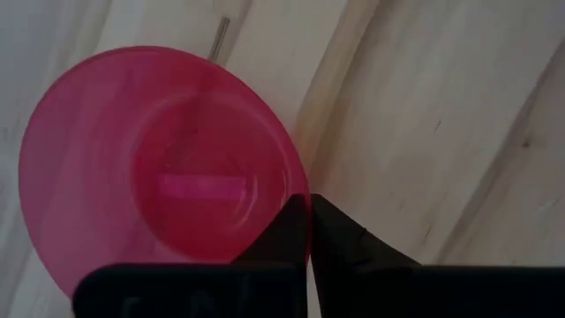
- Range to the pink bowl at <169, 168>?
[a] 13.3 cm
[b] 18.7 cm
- [a]
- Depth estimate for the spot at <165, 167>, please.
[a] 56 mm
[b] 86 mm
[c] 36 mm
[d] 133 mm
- [d]
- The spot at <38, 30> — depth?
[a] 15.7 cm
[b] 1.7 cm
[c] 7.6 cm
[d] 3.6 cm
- [a]
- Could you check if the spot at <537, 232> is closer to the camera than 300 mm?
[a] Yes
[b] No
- [a]
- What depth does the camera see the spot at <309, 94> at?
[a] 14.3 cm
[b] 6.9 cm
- [a]
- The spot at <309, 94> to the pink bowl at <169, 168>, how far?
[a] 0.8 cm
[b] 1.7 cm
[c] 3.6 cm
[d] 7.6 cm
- [d]
